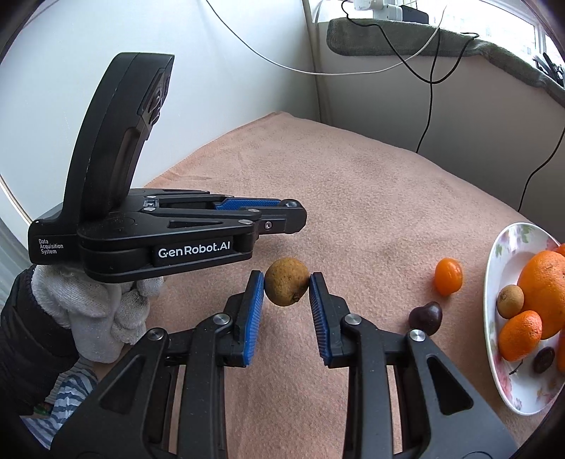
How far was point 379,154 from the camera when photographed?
9.97 inches

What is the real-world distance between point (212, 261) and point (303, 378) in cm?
9.7

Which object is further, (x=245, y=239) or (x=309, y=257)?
(x=309, y=257)

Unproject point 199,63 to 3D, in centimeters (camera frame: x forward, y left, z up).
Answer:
(25.0, 13.0, 24.6)

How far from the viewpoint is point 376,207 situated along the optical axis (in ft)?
0.65

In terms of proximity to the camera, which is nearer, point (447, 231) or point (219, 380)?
point (219, 380)

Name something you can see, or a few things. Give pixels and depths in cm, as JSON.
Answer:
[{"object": "loose mandarin", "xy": [447, 275], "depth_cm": 12.1}, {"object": "brown kiwi-like fruit", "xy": [287, 287], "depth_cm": 11.4}, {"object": "dark plum", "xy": [426, 317], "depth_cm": 10.9}]

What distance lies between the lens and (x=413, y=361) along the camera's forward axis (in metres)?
0.05

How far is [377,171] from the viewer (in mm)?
232

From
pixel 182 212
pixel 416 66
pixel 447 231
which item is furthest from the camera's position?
pixel 416 66

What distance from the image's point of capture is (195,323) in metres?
0.15

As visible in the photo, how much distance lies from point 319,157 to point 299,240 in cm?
13.2

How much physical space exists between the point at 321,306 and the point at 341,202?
14.2 centimetres

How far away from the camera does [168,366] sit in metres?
0.06

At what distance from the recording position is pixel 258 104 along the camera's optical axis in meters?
0.37

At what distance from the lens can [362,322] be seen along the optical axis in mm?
73

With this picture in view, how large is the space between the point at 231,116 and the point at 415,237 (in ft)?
1.12

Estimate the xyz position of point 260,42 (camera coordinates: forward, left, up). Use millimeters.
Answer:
(293, 42, 328)
